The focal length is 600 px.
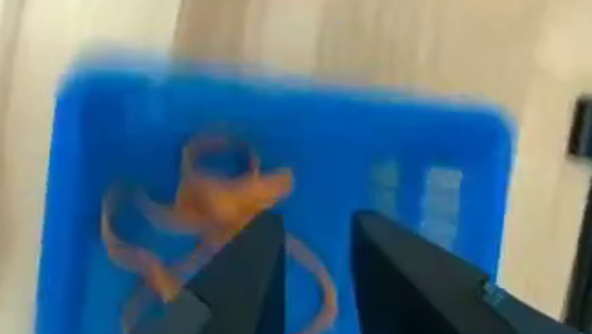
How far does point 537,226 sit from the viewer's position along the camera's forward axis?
245 millimetres

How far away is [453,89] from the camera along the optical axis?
0.719 feet

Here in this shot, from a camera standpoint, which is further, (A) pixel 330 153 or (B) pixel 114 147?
(A) pixel 330 153

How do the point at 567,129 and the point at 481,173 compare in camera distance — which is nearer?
the point at 481,173

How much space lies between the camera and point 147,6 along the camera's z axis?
16.9cm

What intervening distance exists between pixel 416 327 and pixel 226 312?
2.4cm

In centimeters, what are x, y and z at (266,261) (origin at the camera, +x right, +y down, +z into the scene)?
(-0.4, 1.3, 8.2)

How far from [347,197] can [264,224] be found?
105 mm

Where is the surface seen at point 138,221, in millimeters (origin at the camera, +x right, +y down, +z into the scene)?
(-46, 16, 172)

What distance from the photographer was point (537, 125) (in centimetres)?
23.9

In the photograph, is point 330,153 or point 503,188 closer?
point 503,188

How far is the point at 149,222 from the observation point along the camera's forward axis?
0.570 feet

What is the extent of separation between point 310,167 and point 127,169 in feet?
0.191

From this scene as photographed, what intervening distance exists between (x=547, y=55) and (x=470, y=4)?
4.2 cm

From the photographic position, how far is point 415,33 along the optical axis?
20.9 cm

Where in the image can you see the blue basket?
[109, 134]

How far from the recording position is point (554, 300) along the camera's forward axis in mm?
253

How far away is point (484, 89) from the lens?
0.738 feet
